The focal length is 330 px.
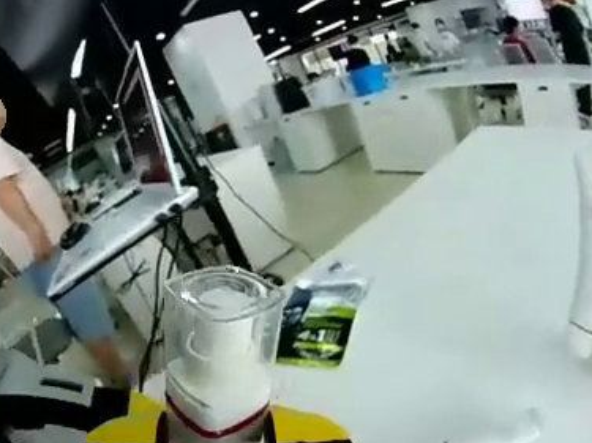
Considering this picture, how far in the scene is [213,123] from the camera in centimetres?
450.1

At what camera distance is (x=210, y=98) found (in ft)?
14.03

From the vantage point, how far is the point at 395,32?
492.5cm

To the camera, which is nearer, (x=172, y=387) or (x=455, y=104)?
(x=172, y=387)

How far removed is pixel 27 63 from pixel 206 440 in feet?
2.92

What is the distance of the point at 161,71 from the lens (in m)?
4.77

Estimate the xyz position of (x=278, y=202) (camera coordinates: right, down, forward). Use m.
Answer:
(-0.112, -0.125, 2.203)

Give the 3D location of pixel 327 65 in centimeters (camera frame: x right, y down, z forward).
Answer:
(68.9, -278.9, 554.2)

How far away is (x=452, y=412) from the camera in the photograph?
0.776 ft

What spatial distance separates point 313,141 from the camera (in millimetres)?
3750

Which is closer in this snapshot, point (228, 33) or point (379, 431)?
point (379, 431)

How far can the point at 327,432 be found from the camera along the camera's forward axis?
8.5 cm

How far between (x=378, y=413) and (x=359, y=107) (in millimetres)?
3019

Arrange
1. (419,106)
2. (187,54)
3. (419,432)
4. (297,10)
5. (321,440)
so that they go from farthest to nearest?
(297,10) → (187,54) → (419,106) → (419,432) → (321,440)

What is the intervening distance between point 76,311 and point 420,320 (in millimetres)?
1393

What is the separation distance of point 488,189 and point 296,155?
3537mm

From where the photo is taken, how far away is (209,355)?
78mm

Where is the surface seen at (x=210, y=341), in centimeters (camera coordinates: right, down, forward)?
(-2.1, 3.0, 7.8)

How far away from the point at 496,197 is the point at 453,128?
2568 mm

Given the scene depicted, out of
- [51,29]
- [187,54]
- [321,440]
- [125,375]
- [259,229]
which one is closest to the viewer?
[321,440]

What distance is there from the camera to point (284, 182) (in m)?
4.01

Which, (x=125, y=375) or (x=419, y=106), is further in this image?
(x=419, y=106)

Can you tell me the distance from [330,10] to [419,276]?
242.27 inches
